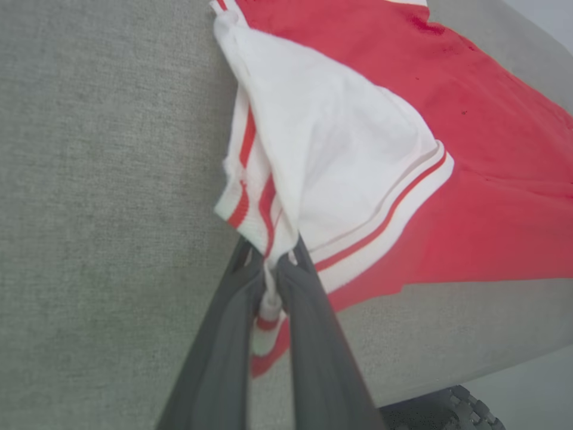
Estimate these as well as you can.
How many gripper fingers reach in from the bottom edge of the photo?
two
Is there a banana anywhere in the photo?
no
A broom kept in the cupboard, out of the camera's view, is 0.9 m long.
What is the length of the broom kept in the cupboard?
0.9 m
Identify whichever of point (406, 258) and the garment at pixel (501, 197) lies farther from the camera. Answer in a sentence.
Between the garment at pixel (501, 197) and point (406, 258), the one that lies farther from the camera is the garment at pixel (501, 197).
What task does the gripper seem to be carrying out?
folding or handling a garment
